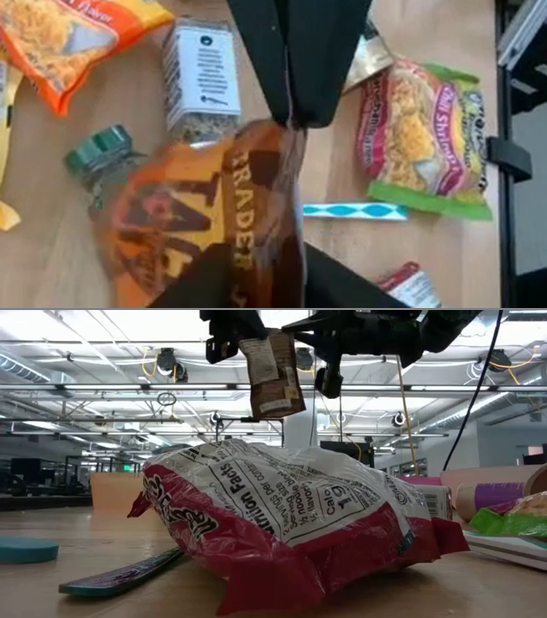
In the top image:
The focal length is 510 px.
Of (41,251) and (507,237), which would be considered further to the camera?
(507,237)

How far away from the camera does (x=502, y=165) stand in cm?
51.2

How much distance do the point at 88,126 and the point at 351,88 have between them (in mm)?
214

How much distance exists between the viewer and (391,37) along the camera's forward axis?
503 millimetres

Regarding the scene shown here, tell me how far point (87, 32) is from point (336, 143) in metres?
0.215

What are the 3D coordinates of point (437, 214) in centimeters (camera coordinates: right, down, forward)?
(13.8, 5.2, 45.6)

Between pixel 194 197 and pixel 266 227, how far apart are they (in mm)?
26

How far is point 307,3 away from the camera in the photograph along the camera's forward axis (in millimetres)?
95

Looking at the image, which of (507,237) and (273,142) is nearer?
(273,142)

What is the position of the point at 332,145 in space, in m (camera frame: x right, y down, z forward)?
(0.046, -0.007, 0.424)

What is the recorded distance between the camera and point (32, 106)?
31.6 centimetres

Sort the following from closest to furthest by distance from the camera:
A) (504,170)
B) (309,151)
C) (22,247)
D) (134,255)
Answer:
(134,255) → (22,247) → (309,151) → (504,170)

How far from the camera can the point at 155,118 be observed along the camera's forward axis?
1.170 ft

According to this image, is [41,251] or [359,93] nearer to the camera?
[41,251]

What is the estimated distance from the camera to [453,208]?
437 millimetres

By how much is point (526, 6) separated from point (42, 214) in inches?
20.41

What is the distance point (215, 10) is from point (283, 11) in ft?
1.080

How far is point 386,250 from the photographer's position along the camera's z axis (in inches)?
16.45

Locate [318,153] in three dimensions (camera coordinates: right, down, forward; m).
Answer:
(0.034, 0.000, 0.415)

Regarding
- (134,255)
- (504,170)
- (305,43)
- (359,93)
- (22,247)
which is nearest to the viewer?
(305,43)

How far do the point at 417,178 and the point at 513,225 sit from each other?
0.462 feet

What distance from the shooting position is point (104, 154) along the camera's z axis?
11.59 inches

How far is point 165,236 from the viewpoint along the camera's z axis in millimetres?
121
